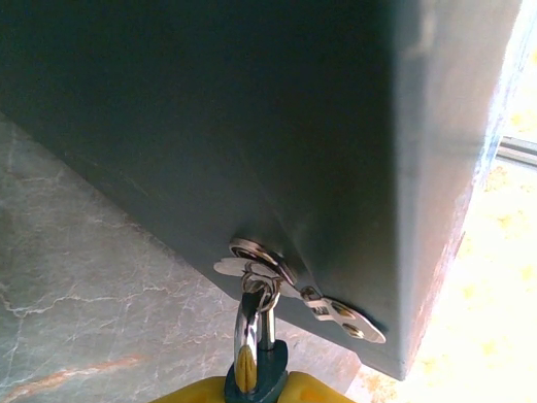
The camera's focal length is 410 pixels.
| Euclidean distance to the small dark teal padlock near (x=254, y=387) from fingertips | 0.018 m |
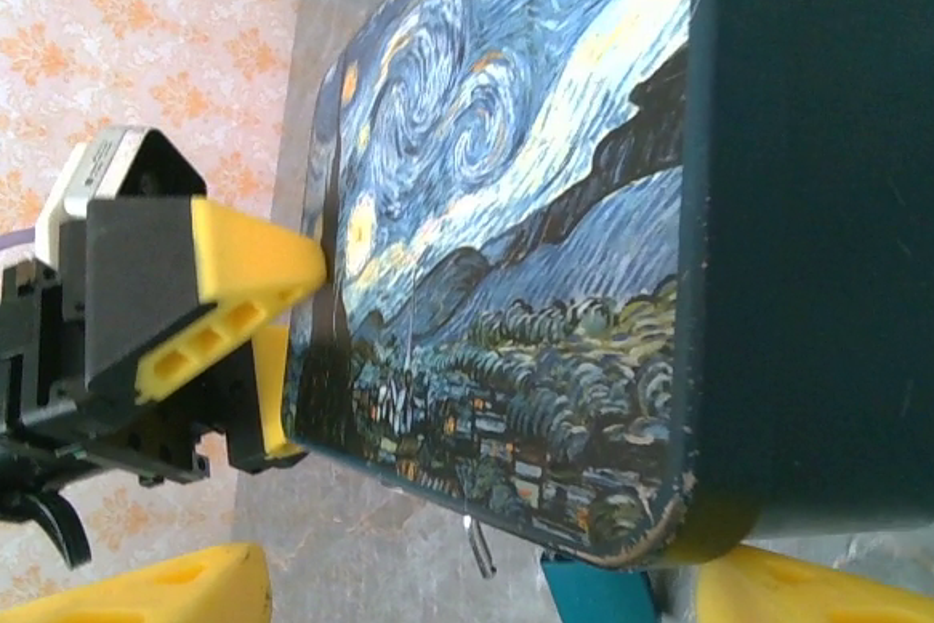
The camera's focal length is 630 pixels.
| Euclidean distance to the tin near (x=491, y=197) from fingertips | 0.062 m |
